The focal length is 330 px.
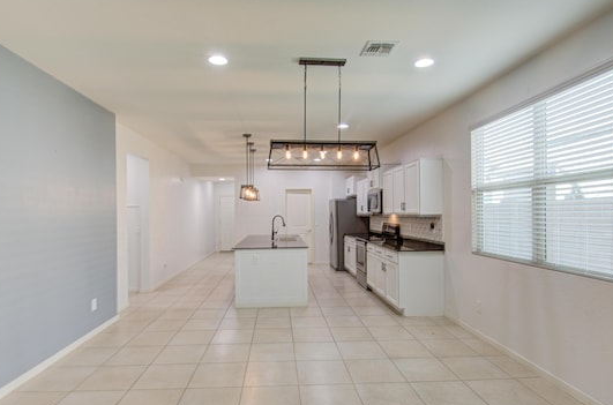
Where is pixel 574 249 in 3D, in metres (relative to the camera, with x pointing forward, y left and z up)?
(2.58, -2.02, -0.36)

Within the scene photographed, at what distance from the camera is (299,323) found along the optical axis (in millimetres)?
4139

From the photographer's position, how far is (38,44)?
2.46m

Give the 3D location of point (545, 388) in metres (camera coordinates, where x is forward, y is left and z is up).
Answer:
(2.67, -1.87, -1.46)

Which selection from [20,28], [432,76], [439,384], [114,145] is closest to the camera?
[20,28]

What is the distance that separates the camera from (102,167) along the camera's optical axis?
3.96m

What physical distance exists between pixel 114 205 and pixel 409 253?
3.91m

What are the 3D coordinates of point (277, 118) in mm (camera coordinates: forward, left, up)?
(4560, 403, 1164)

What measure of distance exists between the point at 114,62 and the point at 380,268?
4266 mm

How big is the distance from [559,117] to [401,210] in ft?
8.53

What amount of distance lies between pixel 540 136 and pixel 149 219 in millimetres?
5605

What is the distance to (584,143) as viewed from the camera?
2.49 metres

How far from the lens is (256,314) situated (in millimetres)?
4524

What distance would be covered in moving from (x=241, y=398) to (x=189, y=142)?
184 inches

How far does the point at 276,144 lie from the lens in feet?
11.8

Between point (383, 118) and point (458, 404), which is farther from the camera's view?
point (383, 118)

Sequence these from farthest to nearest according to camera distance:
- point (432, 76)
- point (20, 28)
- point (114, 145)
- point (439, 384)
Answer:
point (114, 145) → point (432, 76) → point (439, 384) → point (20, 28)

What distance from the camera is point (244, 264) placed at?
489 centimetres

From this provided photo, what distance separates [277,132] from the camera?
5.37m

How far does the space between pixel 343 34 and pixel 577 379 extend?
10.1 ft

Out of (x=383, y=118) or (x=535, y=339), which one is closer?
(x=535, y=339)

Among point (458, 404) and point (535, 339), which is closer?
point (458, 404)

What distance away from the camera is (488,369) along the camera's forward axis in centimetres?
297
